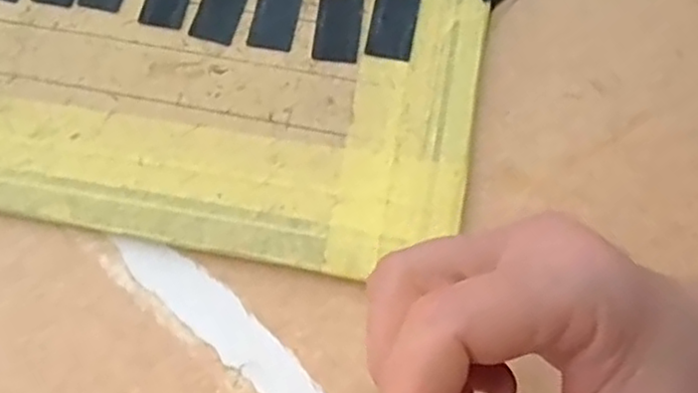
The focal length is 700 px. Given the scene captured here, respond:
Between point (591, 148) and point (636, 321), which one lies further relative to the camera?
point (591, 148)

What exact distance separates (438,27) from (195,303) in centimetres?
18.4

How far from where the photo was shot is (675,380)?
0.194m

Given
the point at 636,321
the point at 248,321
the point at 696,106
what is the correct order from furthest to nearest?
the point at 696,106 → the point at 248,321 → the point at 636,321

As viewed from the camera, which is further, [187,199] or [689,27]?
[689,27]

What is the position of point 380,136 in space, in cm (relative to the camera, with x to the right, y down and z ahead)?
(1.5, -2.9, 34.4)

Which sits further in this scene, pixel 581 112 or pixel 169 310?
pixel 581 112

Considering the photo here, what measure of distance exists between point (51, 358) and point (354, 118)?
0.597ft

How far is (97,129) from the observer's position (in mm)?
346

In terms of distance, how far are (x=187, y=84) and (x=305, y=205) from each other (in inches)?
3.55

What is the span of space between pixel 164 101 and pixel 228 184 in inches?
2.23

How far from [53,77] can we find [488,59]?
225mm

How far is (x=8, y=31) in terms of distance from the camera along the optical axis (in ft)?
1.188

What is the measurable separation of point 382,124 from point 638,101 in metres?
0.131

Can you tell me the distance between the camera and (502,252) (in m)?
0.201

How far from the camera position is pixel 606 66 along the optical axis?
14.49 inches

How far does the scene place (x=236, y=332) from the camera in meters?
0.323

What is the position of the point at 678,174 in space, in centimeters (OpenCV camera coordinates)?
(15.9, -1.1, 34.7)

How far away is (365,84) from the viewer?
35.3cm

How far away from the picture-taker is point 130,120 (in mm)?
347

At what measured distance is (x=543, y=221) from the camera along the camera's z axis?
212 mm

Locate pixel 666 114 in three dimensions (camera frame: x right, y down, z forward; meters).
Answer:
(0.158, -0.041, 0.357)

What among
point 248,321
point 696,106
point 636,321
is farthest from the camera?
point 696,106
